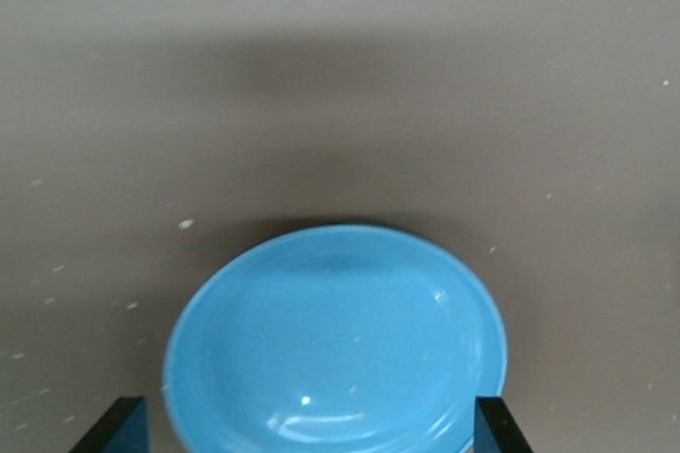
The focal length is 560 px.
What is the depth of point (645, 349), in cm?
37.4
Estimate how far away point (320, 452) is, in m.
0.365
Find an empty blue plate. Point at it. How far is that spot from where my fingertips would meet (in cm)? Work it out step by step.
Where the fingertips would meet: pixel (312, 408), depth ≈ 16.4 cm
Empty blue plate: pixel (336, 350), depth ≈ 34.1 cm
Forward = object depth - fingertip depth = 34.1 - 16.4 = 17.7 cm
Right of the fingertips ≈ 0.3 cm
Down from the fingertips ≈ 3.1 cm
Straight-line distance = √(forward² + right² + down²) = √(17.7² + 0.3² + 3.1²) = 18.0 cm
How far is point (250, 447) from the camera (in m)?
0.353
